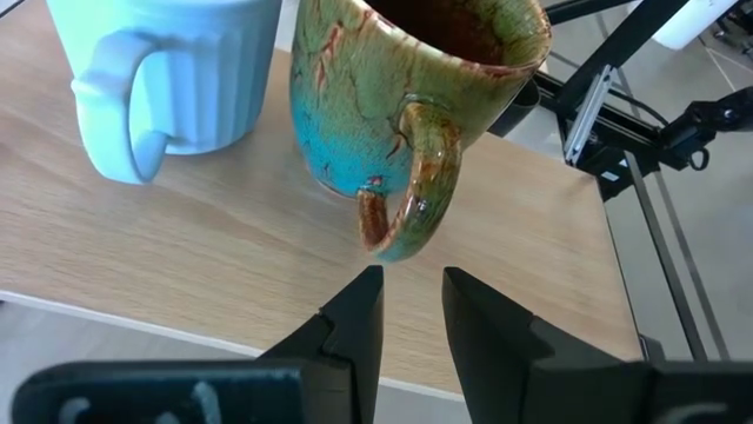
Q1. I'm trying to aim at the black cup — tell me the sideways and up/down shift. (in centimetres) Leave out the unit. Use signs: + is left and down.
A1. [-14.5, -3.8]

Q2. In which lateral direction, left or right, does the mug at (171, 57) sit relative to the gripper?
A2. left

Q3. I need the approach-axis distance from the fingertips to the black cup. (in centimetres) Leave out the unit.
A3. 31.7

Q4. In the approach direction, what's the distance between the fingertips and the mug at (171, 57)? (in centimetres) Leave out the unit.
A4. 4.9

